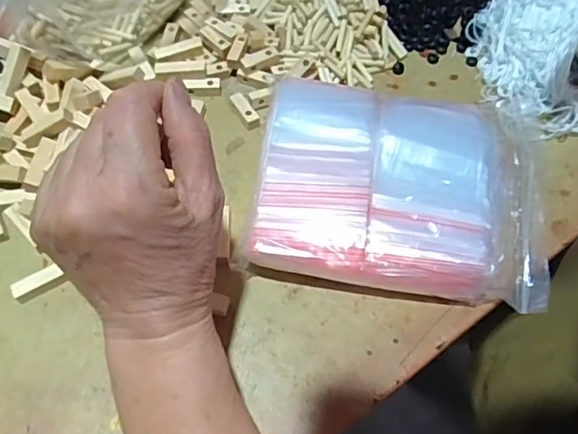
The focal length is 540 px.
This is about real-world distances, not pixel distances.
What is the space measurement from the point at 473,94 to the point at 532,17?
3.17 inches

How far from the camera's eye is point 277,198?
0.36 m

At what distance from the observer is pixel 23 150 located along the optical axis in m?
0.40

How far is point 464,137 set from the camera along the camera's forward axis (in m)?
0.40

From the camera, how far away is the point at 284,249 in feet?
1.14

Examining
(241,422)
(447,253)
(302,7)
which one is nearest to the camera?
(241,422)

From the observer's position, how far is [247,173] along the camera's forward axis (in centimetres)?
41.8

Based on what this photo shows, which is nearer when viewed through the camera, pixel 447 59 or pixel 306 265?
pixel 306 265

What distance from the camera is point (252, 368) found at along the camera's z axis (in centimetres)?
34.0

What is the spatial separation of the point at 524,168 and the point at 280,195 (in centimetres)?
16.7

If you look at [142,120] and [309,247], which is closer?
[142,120]

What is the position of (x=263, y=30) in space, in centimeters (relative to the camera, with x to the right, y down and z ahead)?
(-2.1, -15.8, 46.2)

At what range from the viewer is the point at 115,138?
229 millimetres

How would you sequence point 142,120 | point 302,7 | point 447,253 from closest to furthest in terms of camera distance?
point 142,120
point 447,253
point 302,7

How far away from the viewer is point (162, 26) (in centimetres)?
47.7

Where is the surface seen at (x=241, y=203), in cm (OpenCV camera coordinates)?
(-3.5, -1.0, 40.3)

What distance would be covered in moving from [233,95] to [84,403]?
0.25m

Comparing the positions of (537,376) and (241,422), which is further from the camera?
(537,376)

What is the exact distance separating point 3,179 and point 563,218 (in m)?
0.41

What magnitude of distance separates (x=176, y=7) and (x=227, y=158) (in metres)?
0.16

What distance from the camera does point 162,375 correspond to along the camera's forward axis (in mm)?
256

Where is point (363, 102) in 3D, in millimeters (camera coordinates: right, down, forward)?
(57, -87, 415)

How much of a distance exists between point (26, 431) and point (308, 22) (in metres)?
0.37
